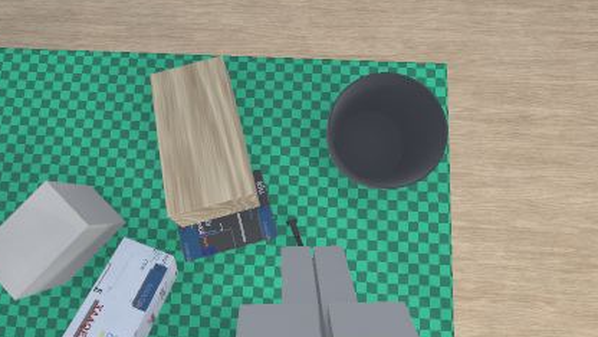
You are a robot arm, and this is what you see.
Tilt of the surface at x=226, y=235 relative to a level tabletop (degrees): 0
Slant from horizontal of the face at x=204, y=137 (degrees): 16
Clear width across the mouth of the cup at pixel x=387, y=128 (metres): 0.090
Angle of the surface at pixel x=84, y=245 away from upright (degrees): 0
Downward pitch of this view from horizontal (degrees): 84
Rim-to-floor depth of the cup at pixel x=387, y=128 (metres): 0.073
